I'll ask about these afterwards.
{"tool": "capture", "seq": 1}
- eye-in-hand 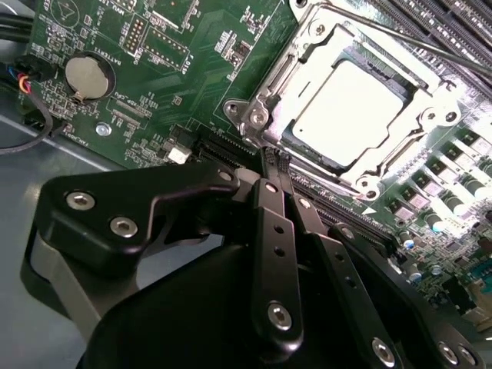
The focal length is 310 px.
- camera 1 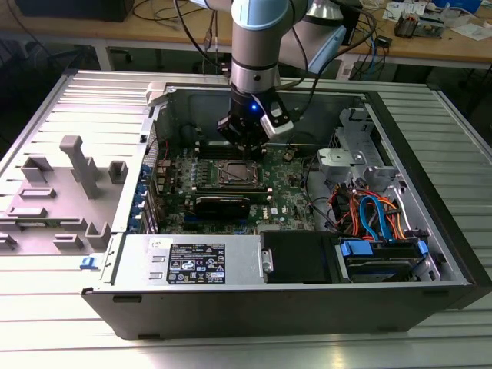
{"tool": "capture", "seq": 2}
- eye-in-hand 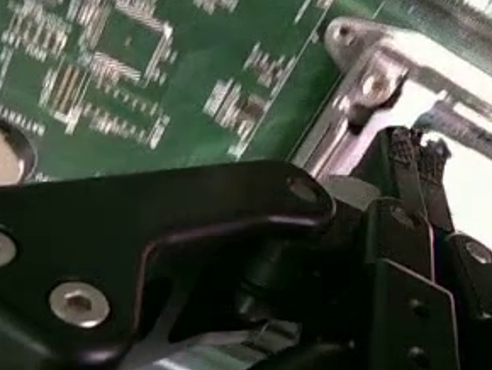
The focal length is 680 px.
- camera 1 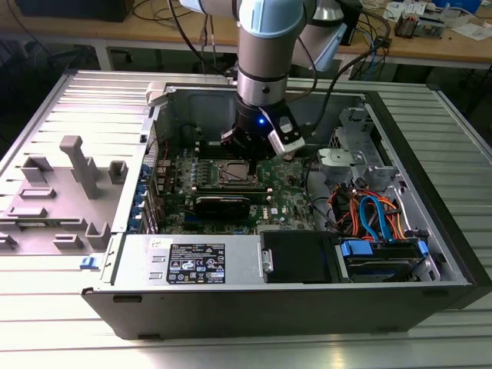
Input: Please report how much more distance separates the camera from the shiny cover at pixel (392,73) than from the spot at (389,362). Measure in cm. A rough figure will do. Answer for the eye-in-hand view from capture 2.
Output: 9
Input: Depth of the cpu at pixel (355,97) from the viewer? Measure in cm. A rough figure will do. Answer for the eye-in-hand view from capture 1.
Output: 14
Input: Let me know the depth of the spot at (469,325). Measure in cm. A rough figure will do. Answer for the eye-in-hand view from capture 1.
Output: 20
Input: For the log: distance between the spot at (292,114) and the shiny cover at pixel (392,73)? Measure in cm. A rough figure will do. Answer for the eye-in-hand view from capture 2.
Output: 3
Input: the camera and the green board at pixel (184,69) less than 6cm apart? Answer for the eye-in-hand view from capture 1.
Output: no
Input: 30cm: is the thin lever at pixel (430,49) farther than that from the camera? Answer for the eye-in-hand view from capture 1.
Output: no
